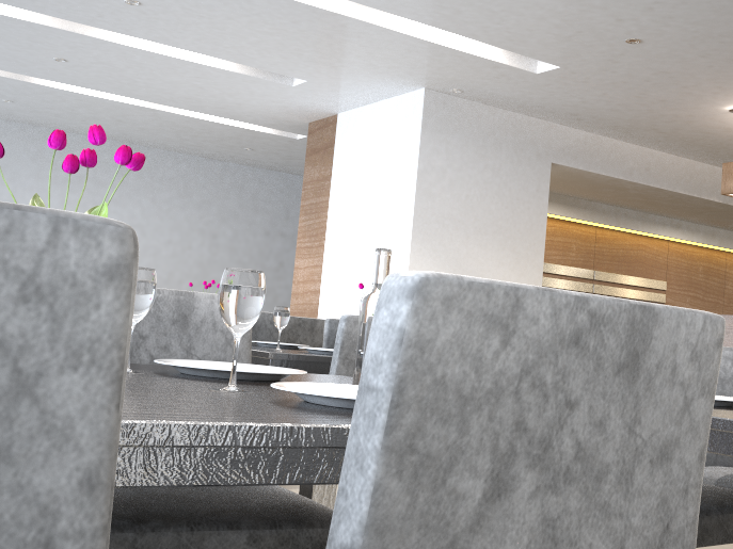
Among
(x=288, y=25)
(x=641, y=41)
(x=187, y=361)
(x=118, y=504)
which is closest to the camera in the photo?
(x=118, y=504)

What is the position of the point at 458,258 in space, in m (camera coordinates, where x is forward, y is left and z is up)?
(6.89, -0.67, 0.12)

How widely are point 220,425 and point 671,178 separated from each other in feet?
25.9

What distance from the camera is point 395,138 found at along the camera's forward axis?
7.01 m

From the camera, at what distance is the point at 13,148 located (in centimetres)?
969

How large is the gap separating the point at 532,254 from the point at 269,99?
2.44 metres

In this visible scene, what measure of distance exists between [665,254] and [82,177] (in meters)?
6.18

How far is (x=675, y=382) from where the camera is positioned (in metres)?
0.81

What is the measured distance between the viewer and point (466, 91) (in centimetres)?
671

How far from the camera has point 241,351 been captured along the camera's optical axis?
1.74 meters

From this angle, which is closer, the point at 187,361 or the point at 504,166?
the point at 187,361

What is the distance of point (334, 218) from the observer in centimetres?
769

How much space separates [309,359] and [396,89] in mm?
4379

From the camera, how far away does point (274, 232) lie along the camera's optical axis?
11126mm

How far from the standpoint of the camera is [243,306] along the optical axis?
1.07 meters

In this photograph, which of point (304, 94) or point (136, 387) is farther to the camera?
point (304, 94)

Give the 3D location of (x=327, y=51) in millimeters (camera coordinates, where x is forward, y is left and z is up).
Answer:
(6115, 254, 1447)

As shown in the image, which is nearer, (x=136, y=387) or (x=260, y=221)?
(x=136, y=387)

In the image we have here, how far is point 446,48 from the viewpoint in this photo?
18.9ft

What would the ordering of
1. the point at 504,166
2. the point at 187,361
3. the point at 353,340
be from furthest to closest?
the point at 504,166 > the point at 353,340 > the point at 187,361

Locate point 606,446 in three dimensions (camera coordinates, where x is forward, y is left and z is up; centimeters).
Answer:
(76, -20, -14)

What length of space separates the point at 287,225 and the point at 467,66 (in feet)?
17.7

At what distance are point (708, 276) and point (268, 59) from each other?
6038 millimetres
